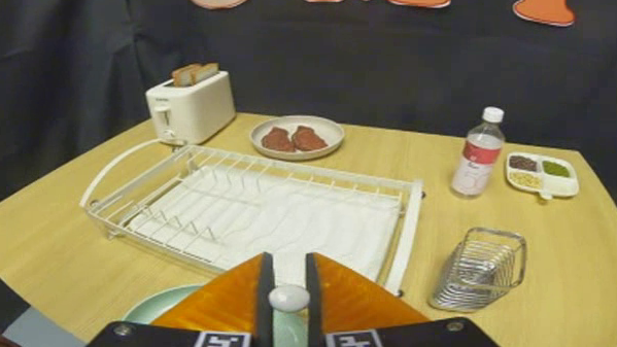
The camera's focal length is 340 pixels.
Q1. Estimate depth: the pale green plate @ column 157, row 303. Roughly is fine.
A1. I'd say 34 cm.

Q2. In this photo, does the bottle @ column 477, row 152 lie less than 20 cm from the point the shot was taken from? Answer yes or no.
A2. No.

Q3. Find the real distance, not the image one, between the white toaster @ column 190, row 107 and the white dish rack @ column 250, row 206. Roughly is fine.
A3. I'd say 30 cm.

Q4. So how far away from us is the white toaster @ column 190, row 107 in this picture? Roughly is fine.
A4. 67 cm.

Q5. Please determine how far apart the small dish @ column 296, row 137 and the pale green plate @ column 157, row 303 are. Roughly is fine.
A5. Best guess: 50 cm.

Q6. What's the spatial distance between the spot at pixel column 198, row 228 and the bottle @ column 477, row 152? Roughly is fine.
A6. They're about 45 cm apart.

